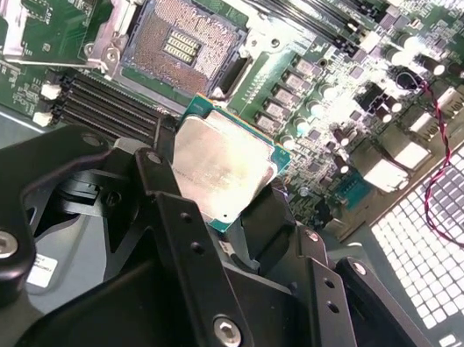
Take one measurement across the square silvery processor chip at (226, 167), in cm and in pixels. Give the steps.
Physical span ≈ 4.5 cm
Opposite edges: (181, 123), (256, 195)
Span in the image = sqrt((256 - 181)^2 + (195 - 123)^2) = 104 px
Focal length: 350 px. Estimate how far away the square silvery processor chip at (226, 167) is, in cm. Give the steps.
Depth = focal length * physical span / span in the image = 350 * 4.5 / 104 = 15.1 cm
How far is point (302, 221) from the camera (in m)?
0.278
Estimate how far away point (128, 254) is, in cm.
10.0
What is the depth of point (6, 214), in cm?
7.0
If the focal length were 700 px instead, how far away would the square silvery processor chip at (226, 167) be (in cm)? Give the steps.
Depth = focal length * physical span / span in the image = 700 * 4.5 / 104 = 30.3 cm
